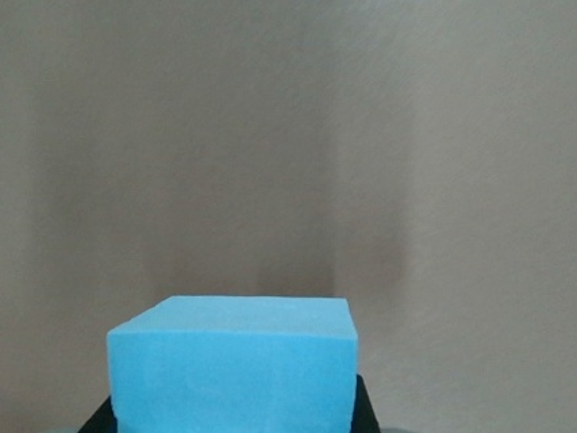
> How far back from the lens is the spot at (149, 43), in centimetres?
Around 20.6cm.
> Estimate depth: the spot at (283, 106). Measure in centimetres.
Around 20.3cm.
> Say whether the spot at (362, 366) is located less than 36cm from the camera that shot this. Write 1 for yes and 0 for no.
1
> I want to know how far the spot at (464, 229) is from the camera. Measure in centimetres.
Around 20.0cm.
